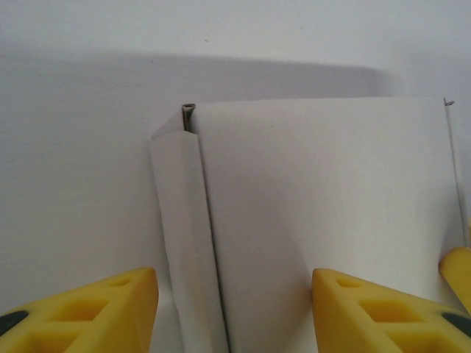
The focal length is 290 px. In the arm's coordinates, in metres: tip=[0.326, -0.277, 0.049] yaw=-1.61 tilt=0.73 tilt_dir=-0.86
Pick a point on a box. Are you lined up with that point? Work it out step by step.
Box: at (277, 190)
Going straight down, the gripper lands at: (238, 283)
Offset right in the image ~ 0.011 m
Offset up in the image ~ 0.030 m
Image right, in the arm's axes = (cos(yaw), sin(yaw)) = (cos(-1.61), sin(-1.61)) = (-0.039, -0.999)
Image up, in the arm's axes = (-sin(yaw), cos(yaw)) = (0.999, -0.039)
Move = offset right * image right + offset up * image up = 0.011 * (-0.039, -0.999) + 0.030 * (0.999, -0.039) = (0.030, -0.012) m
New position = tip + move = (0.326, -0.277) + (0.030, -0.012) = (0.356, -0.289) m
Length of the move = sqrt(0.030**2 + (-0.012)**2) = 0.032 m
Lined up (within 0.02 m)? 0.032 >= 0.02, so no
